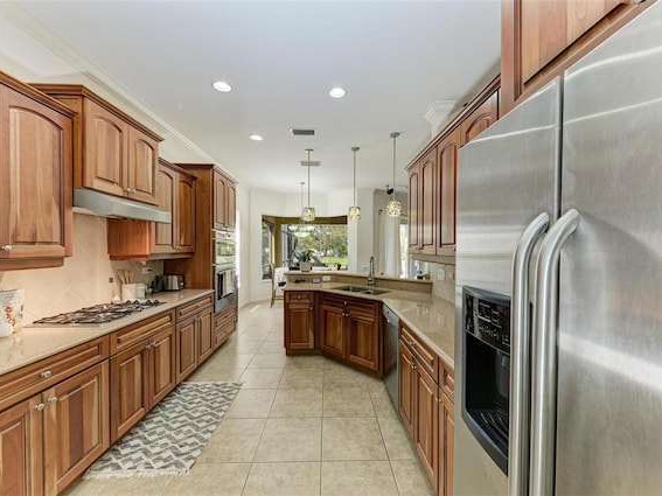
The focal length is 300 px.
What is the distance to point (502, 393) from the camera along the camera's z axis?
0.91 meters

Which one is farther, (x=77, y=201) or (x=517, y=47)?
(x=77, y=201)

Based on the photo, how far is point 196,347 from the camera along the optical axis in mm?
3436

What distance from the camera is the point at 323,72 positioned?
2620 millimetres

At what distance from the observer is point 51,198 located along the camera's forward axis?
197 centimetres

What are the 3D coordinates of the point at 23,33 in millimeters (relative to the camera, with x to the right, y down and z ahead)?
(-2110, -1477, 2088)

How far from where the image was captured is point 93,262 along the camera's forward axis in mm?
2756

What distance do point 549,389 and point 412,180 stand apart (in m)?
2.76

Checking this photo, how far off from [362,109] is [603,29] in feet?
9.75

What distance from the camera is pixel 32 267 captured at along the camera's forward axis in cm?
186

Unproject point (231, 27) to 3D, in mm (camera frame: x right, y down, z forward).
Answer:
(-681, -1519, 2081)

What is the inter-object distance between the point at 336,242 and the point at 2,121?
7.40m

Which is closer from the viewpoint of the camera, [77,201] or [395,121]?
[77,201]

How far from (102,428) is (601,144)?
2.83 m

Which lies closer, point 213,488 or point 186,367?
point 213,488

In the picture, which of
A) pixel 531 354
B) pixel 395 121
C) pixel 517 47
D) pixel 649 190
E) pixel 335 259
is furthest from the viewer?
pixel 335 259

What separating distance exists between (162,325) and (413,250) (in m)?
2.46

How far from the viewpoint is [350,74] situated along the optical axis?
264 centimetres

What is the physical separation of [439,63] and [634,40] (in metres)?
2.44

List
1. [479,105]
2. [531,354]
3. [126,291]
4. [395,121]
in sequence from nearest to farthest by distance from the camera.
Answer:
[531,354], [479,105], [126,291], [395,121]

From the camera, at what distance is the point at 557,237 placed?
487 mm

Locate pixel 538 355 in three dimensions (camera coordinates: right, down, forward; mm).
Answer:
(359, 185, 518)

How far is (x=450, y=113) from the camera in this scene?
3179 mm
